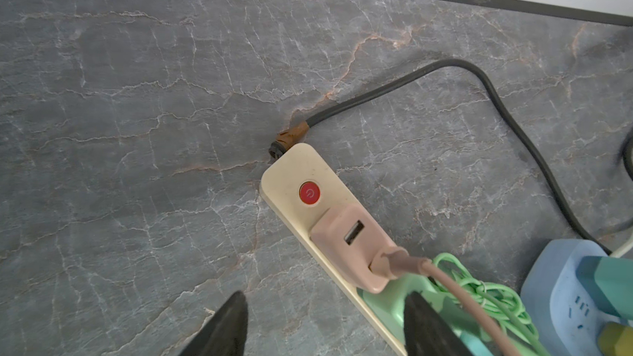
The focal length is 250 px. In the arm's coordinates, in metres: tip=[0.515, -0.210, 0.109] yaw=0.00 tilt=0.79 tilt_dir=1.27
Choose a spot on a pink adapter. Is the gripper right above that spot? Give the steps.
Pink adapter: pixel (352, 244)
Where the gripper would land: (288, 266)
Gap right in the image ~ 0.020 m
Gap up in the image ~ 0.017 m
Image right, in the arm's axes = (cos(yaw), sin(yaw)) = (cos(0.00), sin(0.00)) = (1.000, 0.000)
Image up, in the arm's axes = (-sin(yaw), cos(yaw)) = (0.000, 1.000)
Move = gap right * image right + gap up * image up = 0.020 * (1.000, 0.000) + 0.017 * (0.000, 1.000) = (0.020, 0.017) m
Goal = tip + move = (0.515, -0.210) + (0.020, 0.017) = (0.535, -0.193) m
Distance to move = sqrt(0.020**2 + 0.017**2) = 0.026 m
Lined up (within 0.02 m)? 0.026 >= 0.02, so no
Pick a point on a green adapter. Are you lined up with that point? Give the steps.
Green adapter: pixel (390, 300)
Where the gripper would land: (288, 266)
Gap right in the image ~ 0.039 m
Gap up in the image ~ -0.008 m
Image right, in the arm's axes = (cos(yaw), sin(yaw)) = (cos(0.00), sin(0.00)) = (1.000, 0.000)
Image up, in the arm's axes = (-sin(yaw), cos(yaw)) = (0.000, 1.000)
Move = gap right * image right + gap up * image up = 0.039 * (1.000, 0.000) + (-0.008) * (0.000, 1.000) = (0.039, -0.008) m
Goal = tip + move = (0.515, -0.210) + (0.039, -0.008) = (0.554, -0.218) m
Distance to move = sqrt(0.039**2 + (-0.008)**2) = 0.040 m
Lined up (within 0.02 m)? 0.040 >= 0.02, so no
